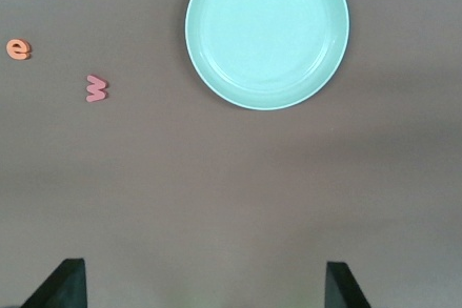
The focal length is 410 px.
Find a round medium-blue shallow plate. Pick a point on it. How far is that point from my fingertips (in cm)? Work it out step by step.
Where the fingertips would meet: pixel (209, 270), depth ≈ 16.4 cm
Round medium-blue shallow plate: pixel (267, 21), depth ≈ 50.5 cm
Forward = object depth − fingertip depth = 50.5 − 16.4 = 34.1 cm
Right of the fingertips ≈ 5.0 cm
Down from the fingertips ≈ -18.5 cm
Straight-line distance = √(forward² + right² + down²) = √(34.1² + 5.0² + (-18.5)²) = 39.1 cm
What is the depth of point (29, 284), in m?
0.627
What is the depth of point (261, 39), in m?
0.512
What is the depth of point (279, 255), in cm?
62.1
